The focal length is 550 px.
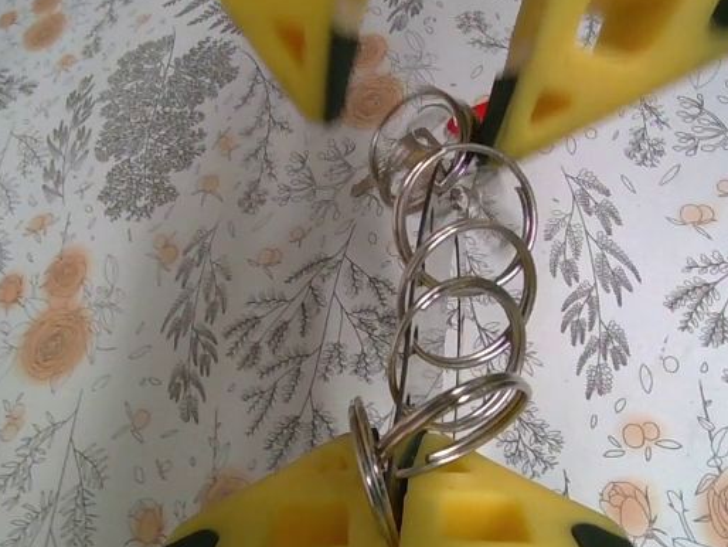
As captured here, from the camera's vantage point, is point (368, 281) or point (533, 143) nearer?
point (533, 143)

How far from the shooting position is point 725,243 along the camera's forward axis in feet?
0.738

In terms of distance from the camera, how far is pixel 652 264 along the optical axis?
23.0cm

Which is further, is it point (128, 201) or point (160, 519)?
point (128, 201)

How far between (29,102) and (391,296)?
32.8cm

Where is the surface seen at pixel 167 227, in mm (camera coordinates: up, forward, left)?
(26, 318, 111)

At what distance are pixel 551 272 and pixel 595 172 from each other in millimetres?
56

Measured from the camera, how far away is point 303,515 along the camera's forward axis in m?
0.073

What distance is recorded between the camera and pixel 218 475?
0.247m

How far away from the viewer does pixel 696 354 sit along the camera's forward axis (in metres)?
0.210

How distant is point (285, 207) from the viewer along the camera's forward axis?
299 millimetres

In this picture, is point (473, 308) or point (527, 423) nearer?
point (527, 423)

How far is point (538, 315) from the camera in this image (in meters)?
0.235

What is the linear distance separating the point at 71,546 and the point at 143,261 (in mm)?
143

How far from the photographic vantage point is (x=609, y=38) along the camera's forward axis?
84 millimetres

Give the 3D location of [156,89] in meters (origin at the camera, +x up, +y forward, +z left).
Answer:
(0.124, 0.373, 0.140)

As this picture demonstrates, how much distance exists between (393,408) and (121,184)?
22.5cm
